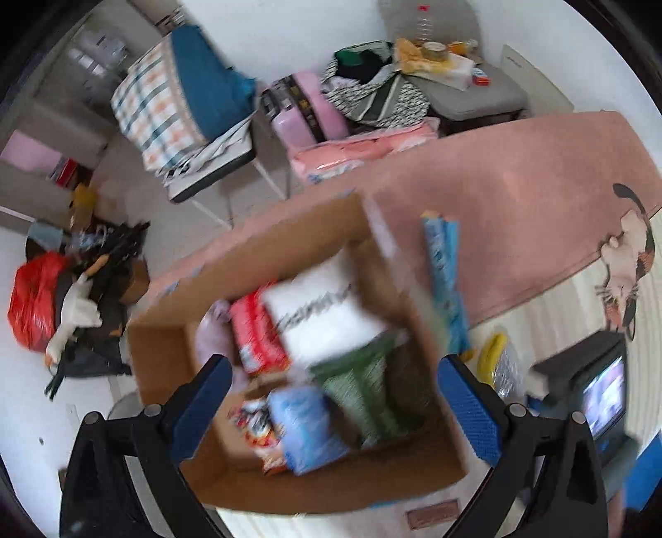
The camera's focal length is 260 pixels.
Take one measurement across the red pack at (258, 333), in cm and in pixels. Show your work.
Real size ≈ 9.7 cm
Edges: (250, 293), (267, 374)
Size in the image = √((267 - 250)² + (374 - 293)²) = 83 px
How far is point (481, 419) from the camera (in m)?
0.07
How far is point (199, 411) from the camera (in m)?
0.08
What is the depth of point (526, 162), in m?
0.23
